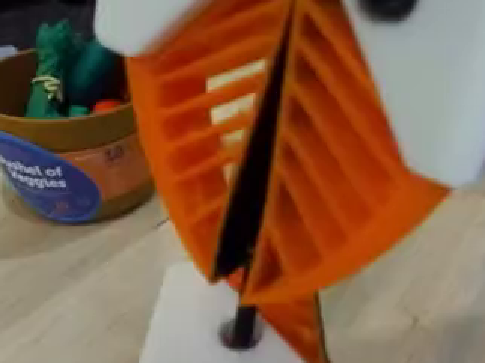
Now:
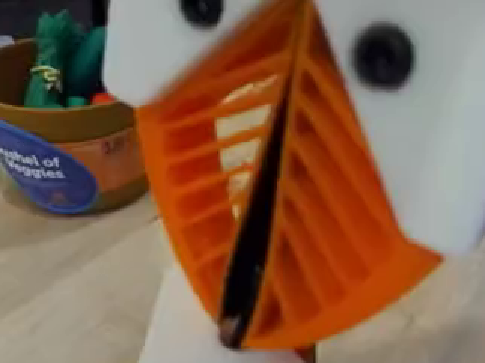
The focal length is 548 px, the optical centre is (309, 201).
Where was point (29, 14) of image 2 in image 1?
[32, 24]
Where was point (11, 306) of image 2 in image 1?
[17, 316]
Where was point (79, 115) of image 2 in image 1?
[80, 124]
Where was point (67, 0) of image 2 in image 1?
[69, 9]
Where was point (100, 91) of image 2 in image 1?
[101, 99]
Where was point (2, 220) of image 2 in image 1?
[7, 231]
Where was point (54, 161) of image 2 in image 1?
[57, 171]
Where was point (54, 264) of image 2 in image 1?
[59, 273]
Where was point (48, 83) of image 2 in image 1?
[49, 93]
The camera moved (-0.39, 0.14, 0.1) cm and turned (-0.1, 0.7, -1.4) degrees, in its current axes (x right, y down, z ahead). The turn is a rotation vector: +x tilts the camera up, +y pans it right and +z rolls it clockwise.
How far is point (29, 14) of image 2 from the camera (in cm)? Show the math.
Match in image 1: (32, 24)
Lens distortion: small
Without the rotation = (32, 24) rotated by (0.1, -0.7, 1.4) degrees = (28, 15)
Disparity in x = 28 - 29 = -1 px, too small to triangulate
Depth by eye ~ 319.0 cm
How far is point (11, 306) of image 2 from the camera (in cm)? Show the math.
Match in image 1: (17, 316)
Lens distortion: small
Without the rotation = (17, 316) rotated by (0.1, -0.7, 1.4) degrees = (6, 308)
Disparity in x = 6 - 11 = -5 px, too small to triangulate
Depth by eye ~ 35.3 cm
